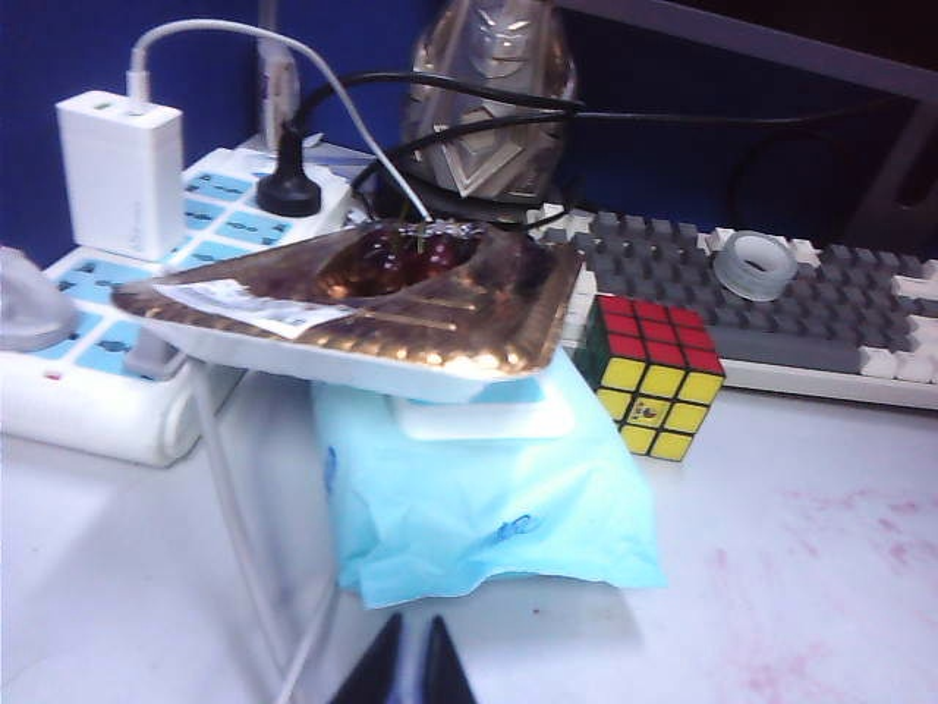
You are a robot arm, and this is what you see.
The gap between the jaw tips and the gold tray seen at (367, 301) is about 0.156 m.
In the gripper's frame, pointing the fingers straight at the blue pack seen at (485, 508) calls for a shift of 0.010 m to the right and 0.078 m down.
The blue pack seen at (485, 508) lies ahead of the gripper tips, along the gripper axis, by 0.109 m.
